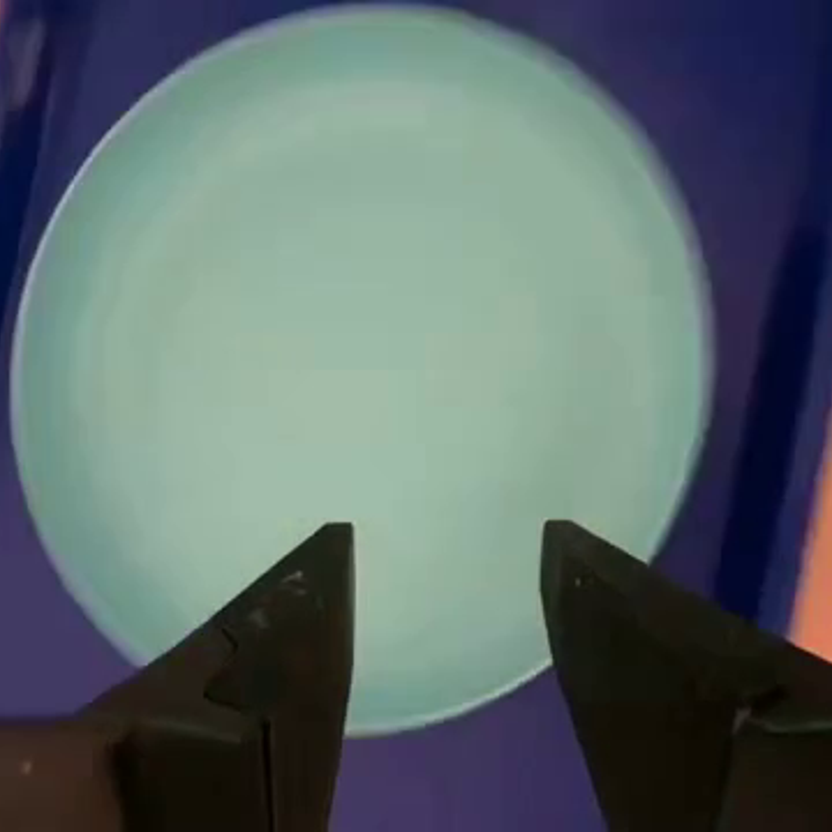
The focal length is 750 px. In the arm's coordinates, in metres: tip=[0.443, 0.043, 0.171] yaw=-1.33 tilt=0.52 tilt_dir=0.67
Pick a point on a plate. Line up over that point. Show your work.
Plate: pixel (368, 301)
Where the gripper would land: (534, 531)
Gap right in the image ~ -0.060 m
Gap up in the image ~ 0.088 m
Image right, in the arm's axes = (cos(yaw), sin(yaw)) = (cos(-1.33), sin(-1.33)) = (0.238, -0.971)
Image up, in the arm's axes = (-sin(yaw), cos(yaw)) = (0.971, 0.238)
Move = gap right * image right + gap up * image up = -0.060 * (0.238, -0.971) + 0.088 * (0.971, 0.238) = (0.071, 0.079) m
Goal = tip + move = (0.443, 0.043) + (0.071, 0.079) = (0.514, 0.122) m
Length of the move = sqrt(0.071**2 + 0.079**2) = 0.106 m
Lined up before the move (within 0.02 m)? 0.106 >= 0.02, so no
